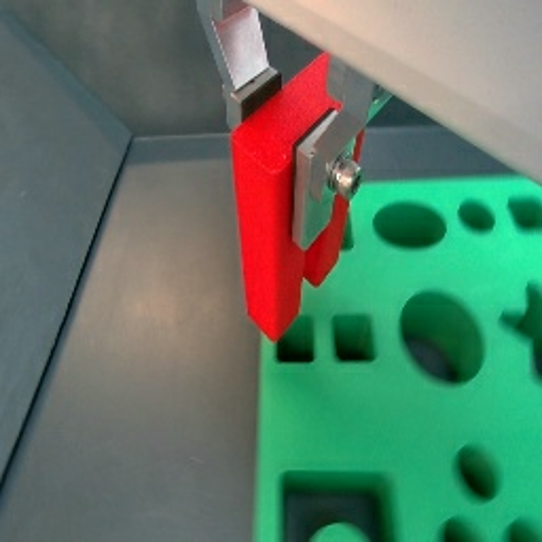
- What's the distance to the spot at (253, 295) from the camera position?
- It's 17.5 centimeters away.
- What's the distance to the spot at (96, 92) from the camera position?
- It's 39.6 centimeters away.
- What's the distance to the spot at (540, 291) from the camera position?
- It's 22.5 centimeters away.
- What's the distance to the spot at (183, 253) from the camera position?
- It's 32.9 centimeters away.
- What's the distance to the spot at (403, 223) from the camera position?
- It's 28.3 centimeters away.
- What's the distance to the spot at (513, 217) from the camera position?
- It's 27.2 centimeters away.
